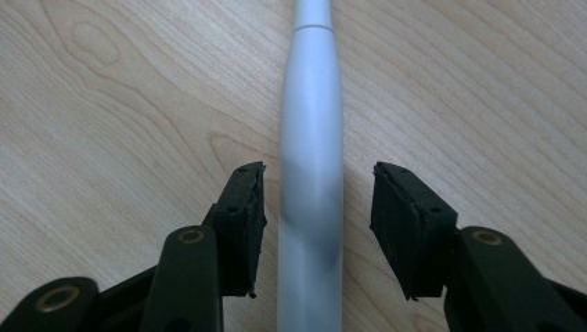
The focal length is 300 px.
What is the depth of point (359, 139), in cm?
12.9
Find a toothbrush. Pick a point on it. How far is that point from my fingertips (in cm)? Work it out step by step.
Where the fingertips would meet: at (316, 188), depth ~ 11.2 cm
Toothbrush: at (310, 213), depth ~ 10.7 cm
Ahead = object depth - fingertip depth = 10.7 - 11.2 = -0.5 cm
Right of the fingertips ~ -0.2 cm
Down from the fingertips ~ 0.9 cm
Distance = sqrt(ahead**2 + right**2 + down**2) = sqrt((-0.5)**2 + (-0.2)**2 + 0.9**2) = 1.0 cm
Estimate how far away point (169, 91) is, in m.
0.13
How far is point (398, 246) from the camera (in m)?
0.08
